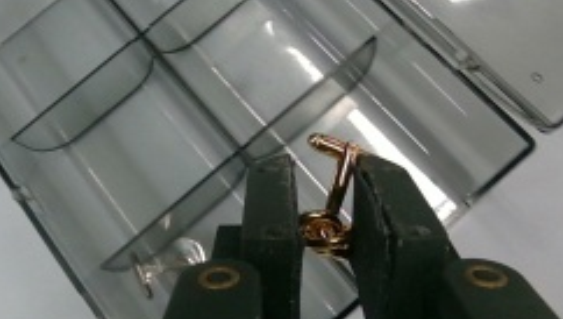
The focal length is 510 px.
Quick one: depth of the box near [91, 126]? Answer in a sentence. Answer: The z-distance from the camera to the box near [91, 126] is 20.4 centimeters.
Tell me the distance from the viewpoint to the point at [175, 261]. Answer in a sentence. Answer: The camera sees the point at [175, 261] at a depth of 18.3 centimeters.
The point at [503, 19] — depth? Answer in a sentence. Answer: The camera is separated from the point at [503, 19] by 19.2 centimeters.
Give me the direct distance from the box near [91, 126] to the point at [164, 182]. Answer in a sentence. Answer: The 3D distance between the box near [91, 126] and the point at [164, 182] comes to 3.9 centimeters.
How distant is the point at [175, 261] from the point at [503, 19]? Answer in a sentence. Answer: The distance of the point at [503, 19] from the point at [175, 261] is about 15.2 centimeters.
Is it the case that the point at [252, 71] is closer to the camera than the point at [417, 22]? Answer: no
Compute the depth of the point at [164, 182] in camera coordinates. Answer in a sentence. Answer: From where the picture was taken, the point at [164, 182] is about 19.3 centimeters away.
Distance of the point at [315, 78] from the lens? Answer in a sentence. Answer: From where the picture was taken, the point at [315, 78] is about 19.5 centimeters away.
